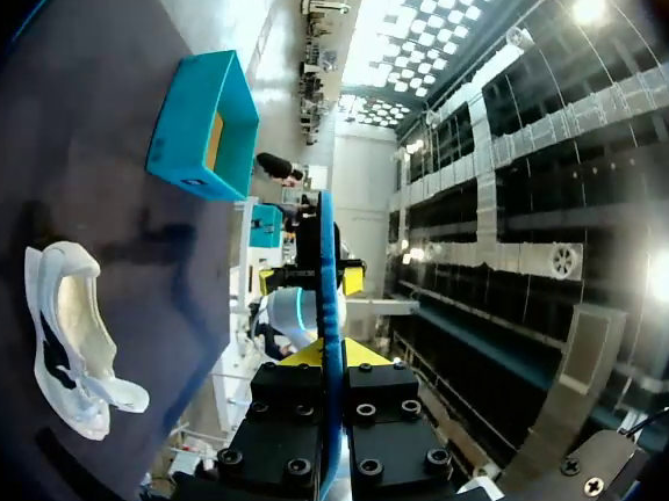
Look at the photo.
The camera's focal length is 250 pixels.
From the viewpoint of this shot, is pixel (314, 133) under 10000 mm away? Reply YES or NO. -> YES.
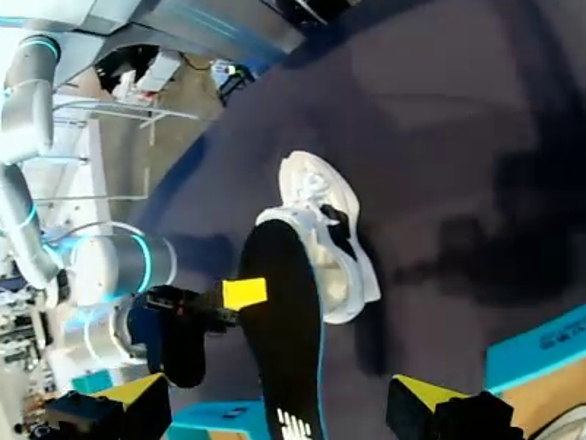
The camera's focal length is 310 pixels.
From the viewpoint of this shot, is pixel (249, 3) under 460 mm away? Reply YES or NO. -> NO.
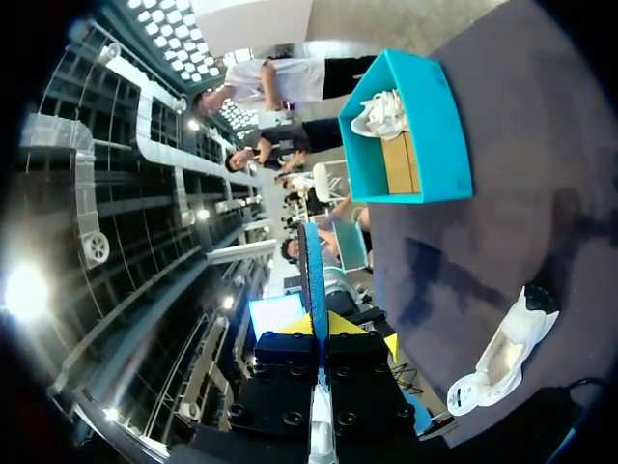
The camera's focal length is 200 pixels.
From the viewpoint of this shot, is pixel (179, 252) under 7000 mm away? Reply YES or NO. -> YES.
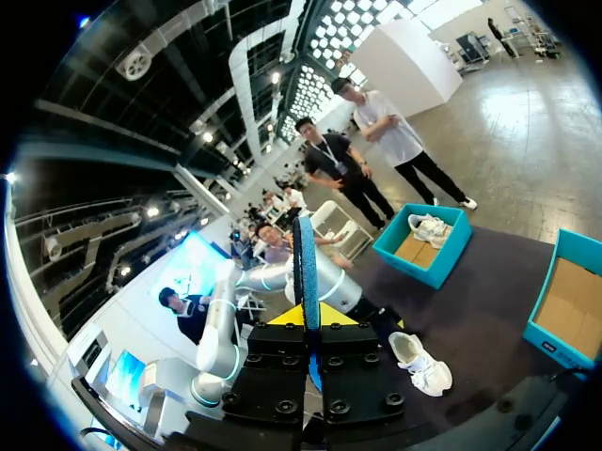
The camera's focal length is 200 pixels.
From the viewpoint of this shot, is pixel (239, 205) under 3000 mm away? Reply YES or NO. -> NO.
